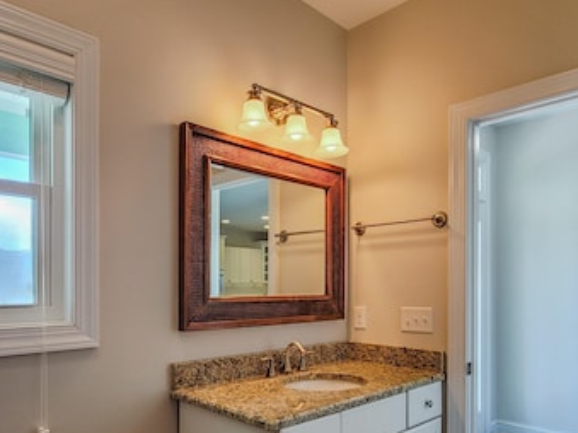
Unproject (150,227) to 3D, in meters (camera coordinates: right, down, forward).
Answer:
(-0.51, 0.05, 1.59)

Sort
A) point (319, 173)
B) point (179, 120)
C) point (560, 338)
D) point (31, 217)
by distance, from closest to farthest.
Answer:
point (31, 217), point (179, 120), point (319, 173), point (560, 338)

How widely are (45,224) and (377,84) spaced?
5.75 feet

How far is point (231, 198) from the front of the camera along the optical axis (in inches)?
74.8

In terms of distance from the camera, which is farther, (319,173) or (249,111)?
(319,173)

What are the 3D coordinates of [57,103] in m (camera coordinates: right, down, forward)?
(-0.75, -0.35, 1.46)

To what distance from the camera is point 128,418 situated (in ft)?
4.64

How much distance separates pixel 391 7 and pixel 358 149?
680 mm

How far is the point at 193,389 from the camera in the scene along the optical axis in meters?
1.57

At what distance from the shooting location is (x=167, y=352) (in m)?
1.57

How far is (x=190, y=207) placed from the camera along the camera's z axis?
1692mm

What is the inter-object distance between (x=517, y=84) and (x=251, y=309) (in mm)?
1418

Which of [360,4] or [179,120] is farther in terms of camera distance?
[360,4]

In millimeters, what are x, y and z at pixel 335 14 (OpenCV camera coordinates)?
(214, -993, 2490)

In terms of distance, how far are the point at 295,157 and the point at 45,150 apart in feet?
3.61

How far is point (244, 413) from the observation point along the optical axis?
130 cm

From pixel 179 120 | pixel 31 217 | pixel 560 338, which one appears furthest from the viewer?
pixel 560 338

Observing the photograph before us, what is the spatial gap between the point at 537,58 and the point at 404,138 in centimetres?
59

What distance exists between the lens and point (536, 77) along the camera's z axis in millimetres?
1955

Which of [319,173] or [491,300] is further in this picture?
[491,300]

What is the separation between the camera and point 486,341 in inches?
143

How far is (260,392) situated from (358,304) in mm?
925

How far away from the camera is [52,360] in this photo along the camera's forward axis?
127 cm
